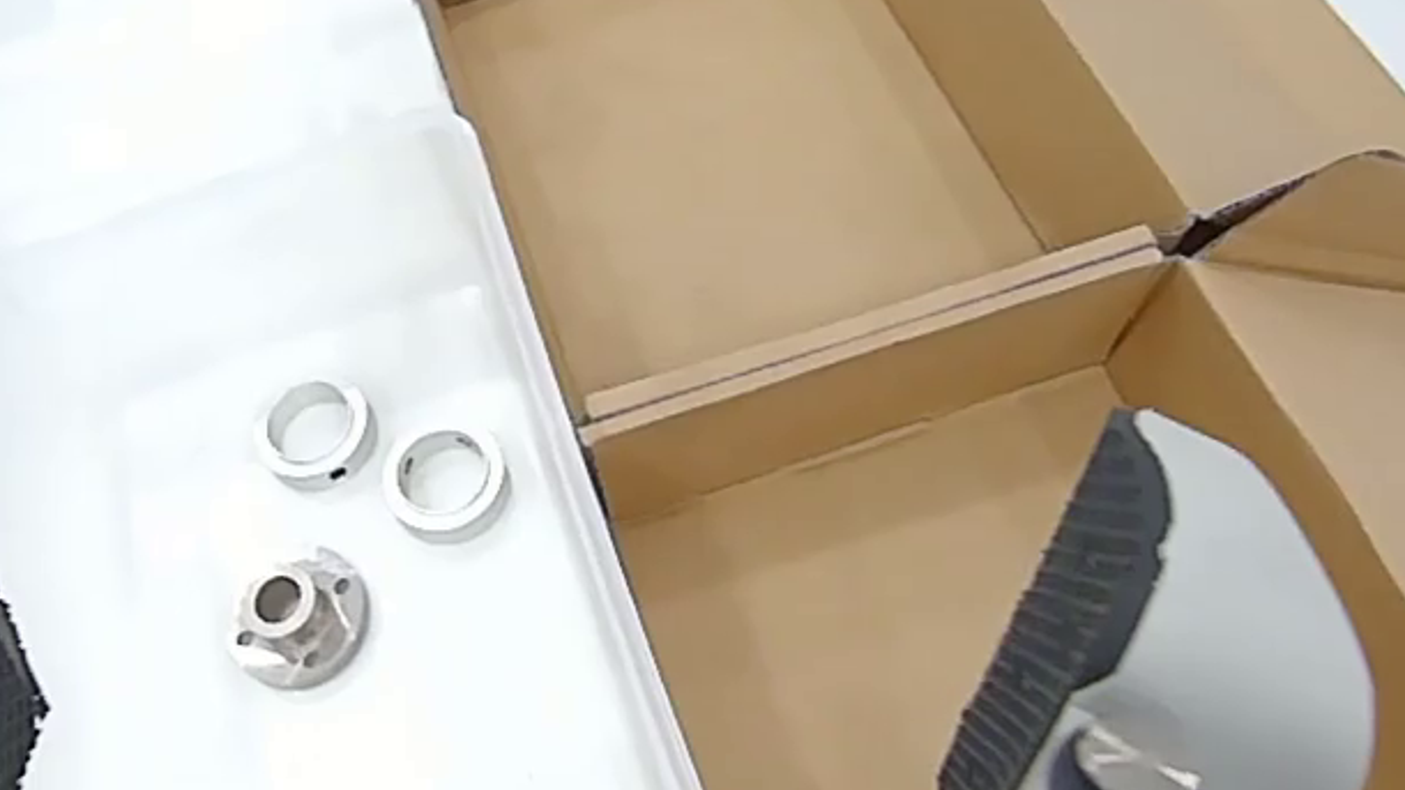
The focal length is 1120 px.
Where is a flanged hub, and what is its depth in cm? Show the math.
Position in the image: (293, 627)
Endpoints: (249, 673), (358, 574)
Size in the image = √((358 − 249)² + (673 − 574)²) = 147 px
Real size ≈ 5.4 cm
Distance = focal length × real size ÷ size in the image = 1120 × 5.4 ÷ 147 = 41.1 cm
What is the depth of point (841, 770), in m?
0.374
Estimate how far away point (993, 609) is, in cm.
39.1
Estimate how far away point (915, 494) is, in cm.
41.4
